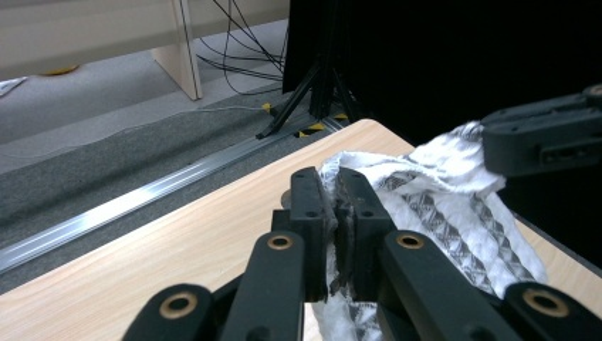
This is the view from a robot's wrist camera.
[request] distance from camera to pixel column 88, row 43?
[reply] about 1193 mm
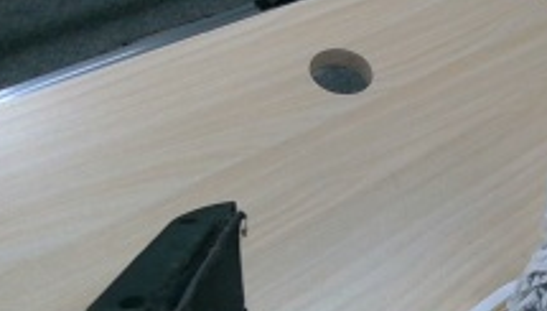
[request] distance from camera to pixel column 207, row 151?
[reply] about 376 mm
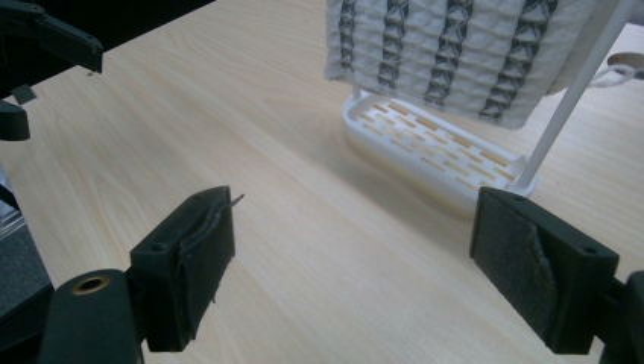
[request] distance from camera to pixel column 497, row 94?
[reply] about 186 mm
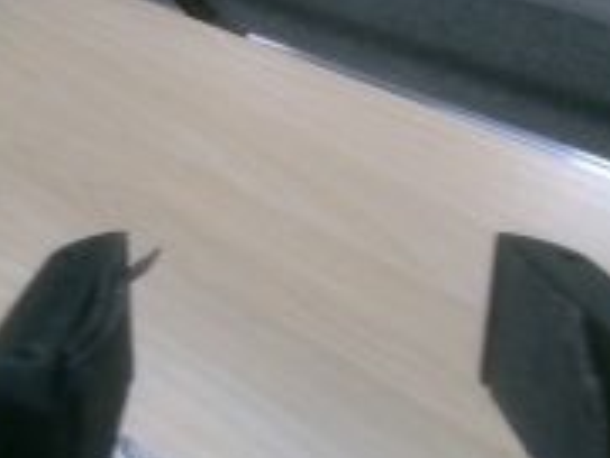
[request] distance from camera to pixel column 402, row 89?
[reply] about 1378 mm
